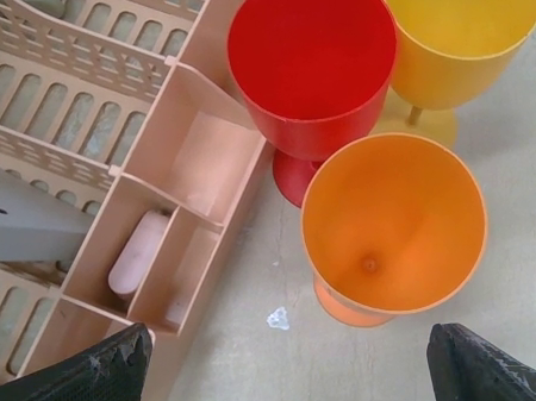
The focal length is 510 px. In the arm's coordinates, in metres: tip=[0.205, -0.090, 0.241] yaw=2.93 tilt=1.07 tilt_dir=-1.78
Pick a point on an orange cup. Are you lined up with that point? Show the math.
Orange cup: at (394, 210)
Spot straight below the gripper: (313, 357)
Error right in the picture ≈ 0.048 m
Error up in the picture ≈ 0.081 m
Picture right, in the arm's axes = (cos(yaw), sin(yaw)) = (cos(2.93), sin(2.93)) = (-0.978, 0.210)
Picture up, in the arm's axes = (-sin(yaw), cos(yaw)) = (-0.210, -0.978)
Move = error right × picture right + error up × picture up = 0.048 × (-0.978, 0.210) + 0.081 × (-0.210, -0.978) = (-0.064, -0.069) m
Target = tip + move = (0.205, -0.090) + (-0.064, -0.069) = (0.141, -0.159) m
Length of the move = √((-0.064)² + (-0.069)²) = 0.094 m
Lined up (within 0.02 m)? 0.094 ≥ 0.02, so no
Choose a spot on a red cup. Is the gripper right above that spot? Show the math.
Red cup: at (313, 25)
Spot straight below the gripper: (313, 357)
Error right in the picture ≈ 0.001 m
Error up in the picture ≈ 0.166 m
Picture right, in the arm's axes = (cos(yaw), sin(yaw)) = (cos(2.93), sin(2.93)) = (-0.978, 0.210)
Picture up, in the arm's axes = (-sin(yaw), cos(yaw)) = (-0.210, -0.978)
Move = error right × picture right + error up × picture up = 0.001 × (-0.978, 0.210) + 0.166 × (-0.210, -0.978) = (-0.036, -0.162) m
Target = tip + move = (0.205, -0.090) + (-0.036, -0.162) = (0.169, -0.252) m
Length of the move = √((-0.036)² + (-0.162)²) = 0.166 m
Lined up (within 0.02 m)? 0.166 ≥ 0.02, so no
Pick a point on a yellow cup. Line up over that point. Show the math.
Yellow cup: at (465, 1)
Spot straight below the gripper: (313, 357)
Error right in the picture ≈ 0.091 m
Error up in the picture ≈ 0.204 m
Picture right, in the arm's axes = (cos(yaw), sin(yaw)) = (cos(2.93), sin(2.93)) = (-0.978, 0.210)
Picture up, in the arm's axes = (-sin(yaw), cos(yaw)) = (-0.210, -0.978)
Move = error right × picture right + error up × picture up = 0.091 × (-0.978, 0.210) + 0.204 × (-0.210, -0.978) = (-0.132, -0.180) m
Target = tip + move = (0.205, -0.090) + (-0.132, -0.180) = (0.073, -0.270) m
Length of the move = √((-0.132)² + (-0.180)²) = 0.223 m
Lined up to begin with (within 0.02 m)? 0.223 ≥ 0.02, so no
